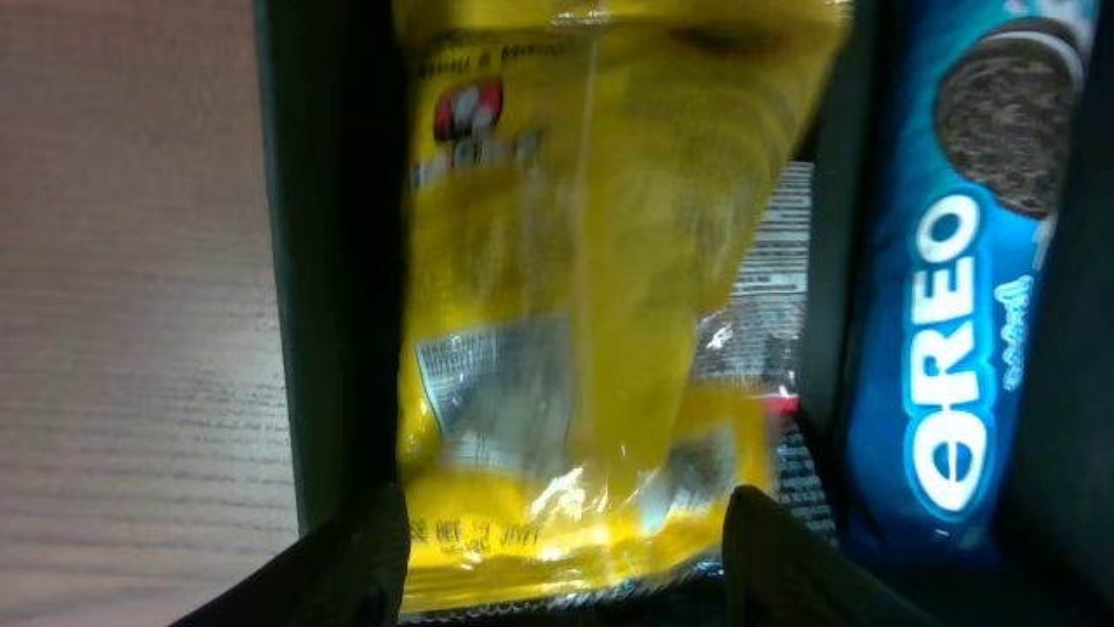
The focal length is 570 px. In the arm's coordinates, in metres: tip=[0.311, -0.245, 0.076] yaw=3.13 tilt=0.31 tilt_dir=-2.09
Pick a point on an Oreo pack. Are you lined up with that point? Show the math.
Oreo pack: at (987, 86)
Going straight down, the gripper lands at: (539, 452)
Offset right in the image ≈ 0.109 m
Offset up in the image ≈ 0.080 m
Image right, in the arm's axes = (cos(yaw), sin(yaw)) = (cos(3.13), sin(3.13)) = (-1.000, 0.012)
Image up, in the arm's axes = (-sin(yaw), cos(yaw)) = (-0.012, -1.000)
Move = offset right · image right + offset up · image up = 0.109 · (-1.000, 0.012) + 0.080 · (-0.012, -1.000) = (-0.110, -0.079) m
Target = tip + move = (0.311, -0.245) + (-0.110, -0.079) = (0.201, -0.324) m
Length of the move = √((-0.110)² + (-0.079)²) = 0.135 m
Lined up (within 0.02 m)? 0.135 ≥ 0.02, so no
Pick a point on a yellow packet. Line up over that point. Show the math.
Yellow packet: at (604, 131)
Going straight down, the gripper lands at: (539, 452)
Offset right in the image ≈ 0.015 m
Offset up in the image ≈ 0.066 m
Image right, in the arm's axes = (cos(yaw), sin(yaw)) = (cos(3.13), sin(3.13)) = (-1.000, 0.012)
Image up, in the arm's axes = (-sin(yaw), cos(yaw)) = (-0.012, -1.000)
Move = offset right · image right + offset up · image up = 0.015 · (-1.000, 0.012) + 0.066 · (-0.012, -1.000) = (-0.016, -0.066) m
Target = tip + move = (0.311, -0.245) + (-0.016, -0.066) = (0.295, -0.311) m
Length of the move = √((-0.016)² + (-0.066)²) = 0.068 m
Lined up before moving (within 0.02 m)? 0.068 ≥ 0.02, so no
